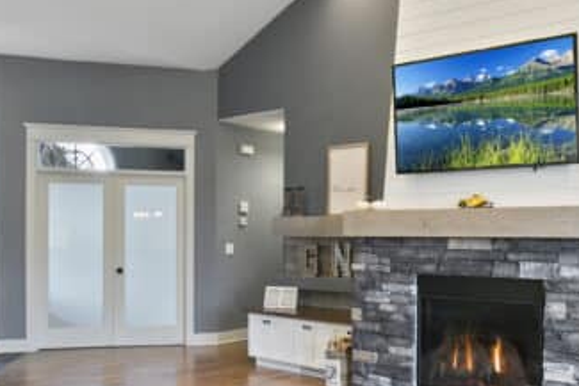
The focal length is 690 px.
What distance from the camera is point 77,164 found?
8160mm

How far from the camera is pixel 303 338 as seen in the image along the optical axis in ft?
20.1

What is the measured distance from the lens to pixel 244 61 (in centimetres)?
783

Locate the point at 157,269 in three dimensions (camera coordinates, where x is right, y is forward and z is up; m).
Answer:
(-1.46, 8.16, -0.90)

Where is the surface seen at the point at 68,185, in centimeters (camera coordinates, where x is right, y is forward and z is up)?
(-238, 817, 5)

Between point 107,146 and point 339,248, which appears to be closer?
point 339,248

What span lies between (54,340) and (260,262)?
241 cm

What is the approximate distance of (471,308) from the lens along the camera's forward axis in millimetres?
4677

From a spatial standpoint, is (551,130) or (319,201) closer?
(551,130)

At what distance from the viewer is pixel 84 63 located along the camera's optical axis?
26.9 feet

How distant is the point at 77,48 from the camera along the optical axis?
7.77m

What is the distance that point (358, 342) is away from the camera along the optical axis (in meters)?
5.26

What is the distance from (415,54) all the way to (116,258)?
4495 mm

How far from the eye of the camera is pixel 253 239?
840cm

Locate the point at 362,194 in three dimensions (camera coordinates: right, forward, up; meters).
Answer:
(0.68, 6.21, -0.02)

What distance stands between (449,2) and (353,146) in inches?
69.4

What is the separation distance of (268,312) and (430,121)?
2.65m

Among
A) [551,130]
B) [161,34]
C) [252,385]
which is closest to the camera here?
[551,130]

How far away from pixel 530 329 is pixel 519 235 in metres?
0.68

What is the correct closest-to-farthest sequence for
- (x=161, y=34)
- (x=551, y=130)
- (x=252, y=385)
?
(x=551, y=130) → (x=252, y=385) → (x=161, y=34)

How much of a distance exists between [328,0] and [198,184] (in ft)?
8.55

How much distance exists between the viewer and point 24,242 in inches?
314

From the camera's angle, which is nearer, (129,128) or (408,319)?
(408,319)
